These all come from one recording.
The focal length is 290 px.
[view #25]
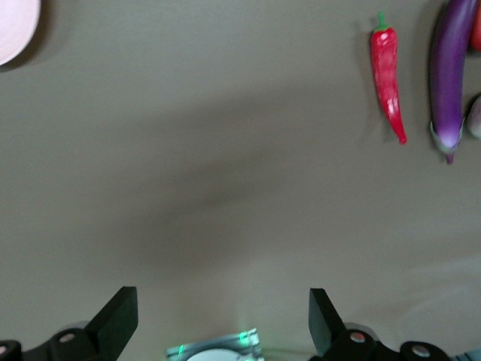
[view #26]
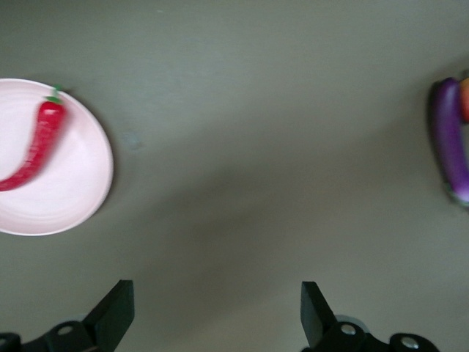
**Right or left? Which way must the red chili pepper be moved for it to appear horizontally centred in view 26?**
right

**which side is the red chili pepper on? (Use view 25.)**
right

